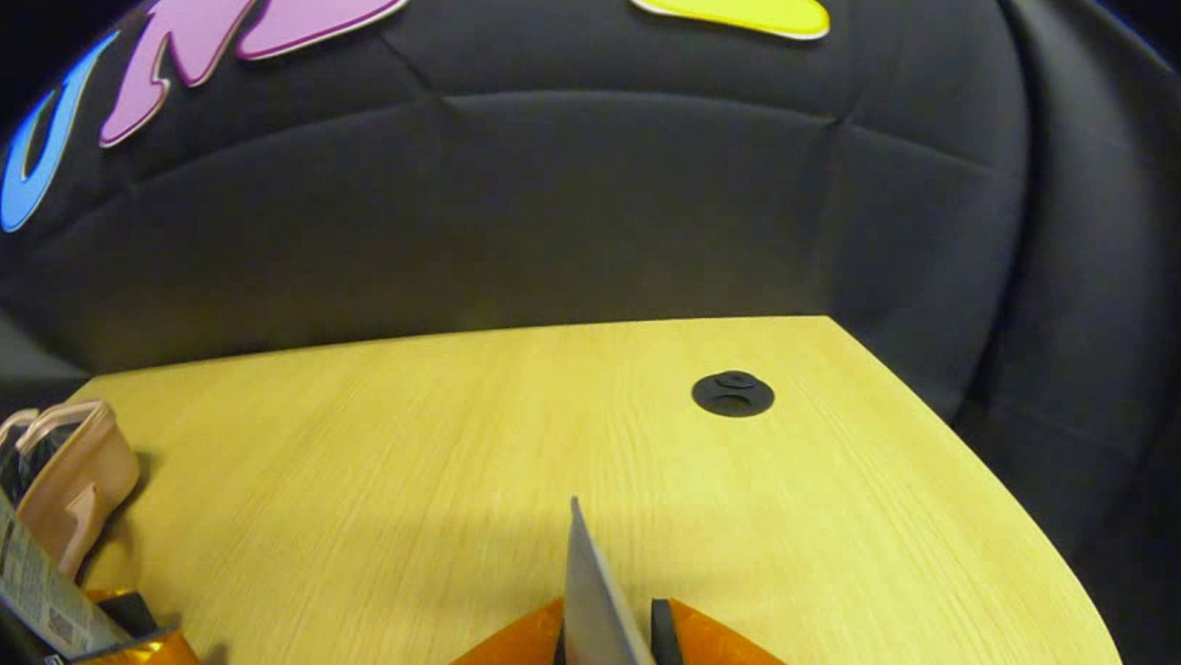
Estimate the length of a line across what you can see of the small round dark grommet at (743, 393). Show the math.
Physical size ≈ 5.6 cm
Edges: (691, 393), (773, 393)
Size in the image = 773 − 691 = 82 px
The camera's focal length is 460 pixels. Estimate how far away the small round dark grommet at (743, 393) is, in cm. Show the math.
Depth = focal length × physical size / size in the image = 460 × 5.6 / 82 = 31.4 cm
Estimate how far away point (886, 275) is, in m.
0.38
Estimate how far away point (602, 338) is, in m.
0.38
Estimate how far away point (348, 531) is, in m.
0.20
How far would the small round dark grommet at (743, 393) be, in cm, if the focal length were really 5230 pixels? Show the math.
Depth = focal length × physical size / size in the image = 5230 × 5.6 / 82 = 357.2 cm
